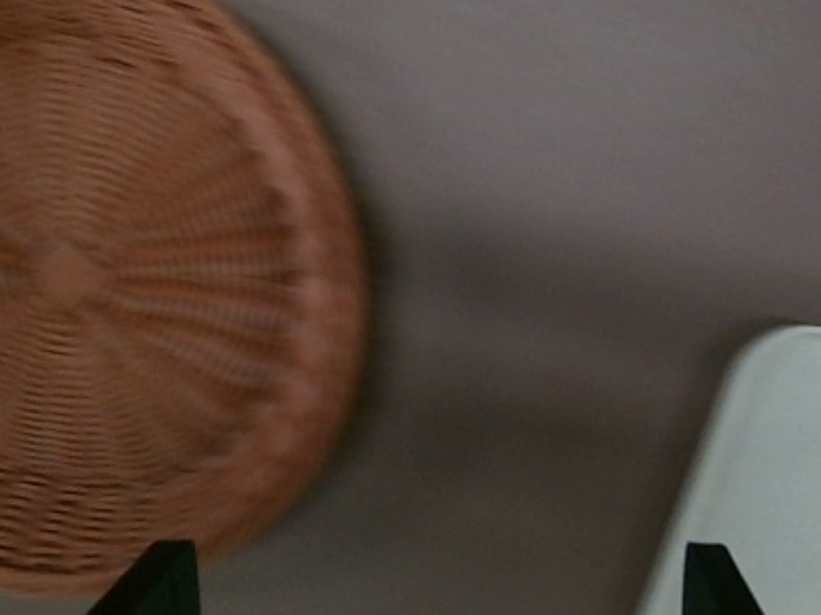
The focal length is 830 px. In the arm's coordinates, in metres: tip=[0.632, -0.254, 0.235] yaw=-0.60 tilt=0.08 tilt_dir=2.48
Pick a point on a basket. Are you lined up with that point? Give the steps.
Basket: at (94, 278)
Going straight down, the gripper lands at: (520, 322)
Error right in the image ≈ -0.202 m
Error up in the image ≈ 0.022 m
Image right, in the arm's axes = (cos(yaw), sin(yaw)) = (cos(-0.60), sin(-0.60)) = (0.825, -0.565)
Image up, in the arm's axes = (-sin(yaw), cos(yaw)) = (0.565, 0.825)
Move = error right × image right + error up × image up = -0.202 × (0.825, -0.565) + 0.022 × (0.565, 0.825) = (-0.154, 0.132) m
Target = tip + move = (0.632, -0.254) + (-0.154, 0.132) = (0.478, -0.122) m
Length of the move = √((-0.154)² + 0.132²) = 0.203 m
Lined up (within 0.02 m)? 0.203 ≥ 0.02, so no
